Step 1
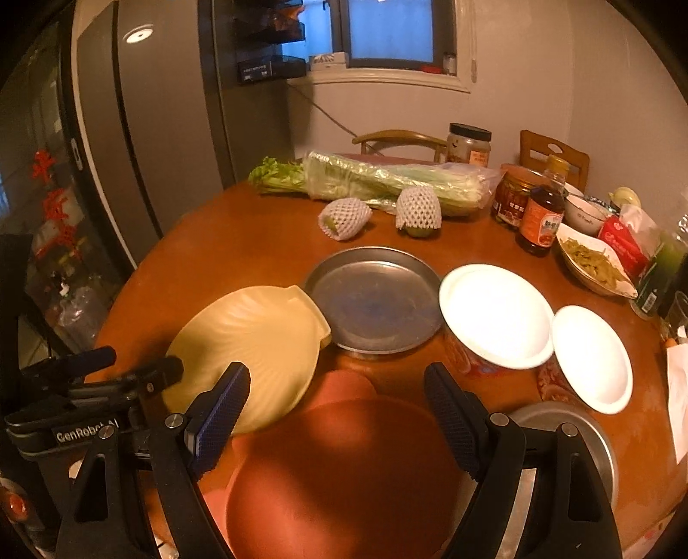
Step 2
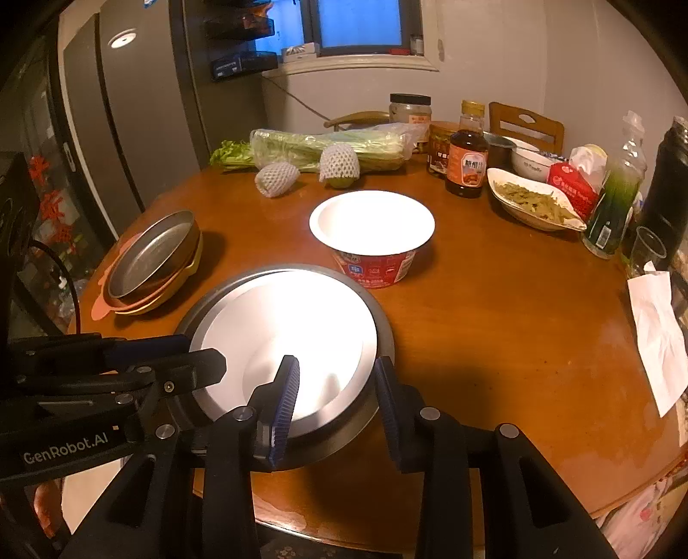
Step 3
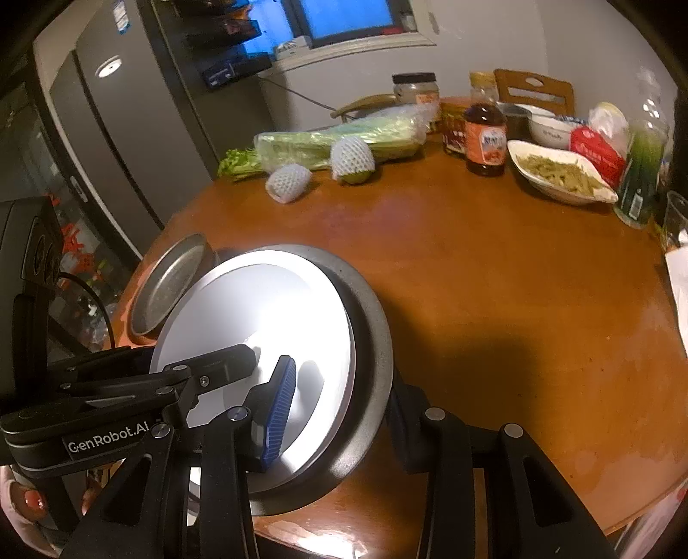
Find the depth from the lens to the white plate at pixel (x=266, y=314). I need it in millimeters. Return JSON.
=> {"result_mm": 140}
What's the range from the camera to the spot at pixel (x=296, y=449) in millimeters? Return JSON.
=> {"result_mm": 73}
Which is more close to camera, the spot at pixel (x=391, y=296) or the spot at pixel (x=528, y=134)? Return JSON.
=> {"result": "spot at pixel (x=391, y=296)"}
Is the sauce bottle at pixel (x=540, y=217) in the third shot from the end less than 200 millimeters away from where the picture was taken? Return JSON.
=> {"result": false}
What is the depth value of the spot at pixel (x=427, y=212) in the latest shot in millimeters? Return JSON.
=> {"result_mm": 280}
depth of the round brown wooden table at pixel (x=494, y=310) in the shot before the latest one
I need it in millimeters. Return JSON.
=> {"result_mm": 209}
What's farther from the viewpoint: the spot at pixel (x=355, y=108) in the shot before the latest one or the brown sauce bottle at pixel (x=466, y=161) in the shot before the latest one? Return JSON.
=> {"result": "spot at pixel (x=355, y=108) in the shot before the latest one"}
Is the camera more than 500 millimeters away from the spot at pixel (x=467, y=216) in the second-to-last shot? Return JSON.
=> {"result": false}
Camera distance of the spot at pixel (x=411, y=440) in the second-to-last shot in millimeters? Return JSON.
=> {"result_mm": 68}
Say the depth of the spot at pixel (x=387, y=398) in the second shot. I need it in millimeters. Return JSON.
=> {"result_mm": 88}
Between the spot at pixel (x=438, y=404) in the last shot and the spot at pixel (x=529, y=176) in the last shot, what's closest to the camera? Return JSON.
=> {"result": "spot at pixel (x=438, y=404) in the last shot"}
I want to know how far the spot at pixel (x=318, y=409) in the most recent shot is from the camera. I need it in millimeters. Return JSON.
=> {"result_mm": 79}
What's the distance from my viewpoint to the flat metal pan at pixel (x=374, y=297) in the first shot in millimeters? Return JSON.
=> {"result_mm": 265}
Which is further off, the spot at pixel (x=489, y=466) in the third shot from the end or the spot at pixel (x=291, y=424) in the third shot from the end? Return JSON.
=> {"result": "spot at pixel (x=291, y=424) in the third shot from the end"}
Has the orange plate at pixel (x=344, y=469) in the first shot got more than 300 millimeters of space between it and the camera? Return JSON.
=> {"result": false}
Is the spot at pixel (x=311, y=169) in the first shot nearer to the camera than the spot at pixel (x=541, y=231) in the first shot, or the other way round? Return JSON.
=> {"result": "spot at pixel (x=541, y=231) in the first shot"}
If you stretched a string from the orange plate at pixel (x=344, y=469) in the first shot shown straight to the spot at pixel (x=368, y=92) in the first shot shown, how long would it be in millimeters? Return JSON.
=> {"result_mm": 1423}
